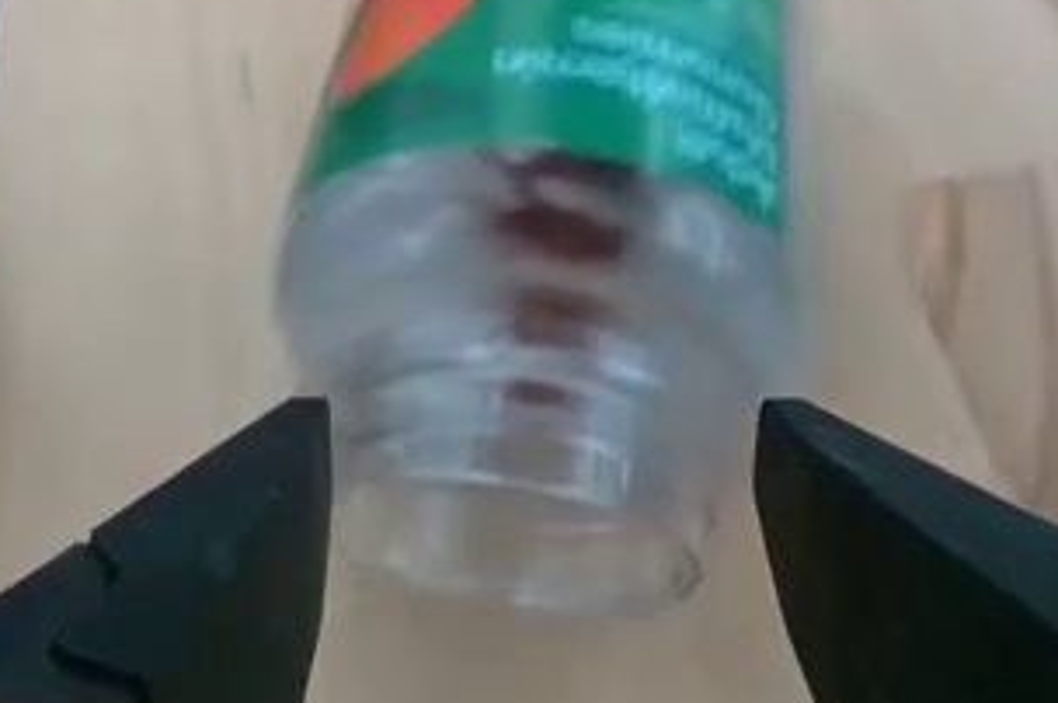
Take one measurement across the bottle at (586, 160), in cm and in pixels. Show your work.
True size ≈ 5.4 cm
Endpoints: (308, 160), (781, 160)
Size in the image = 781 - 308 = 473 px
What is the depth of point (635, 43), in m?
0.12
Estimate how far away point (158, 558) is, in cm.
7.1
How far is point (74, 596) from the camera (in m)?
0.07
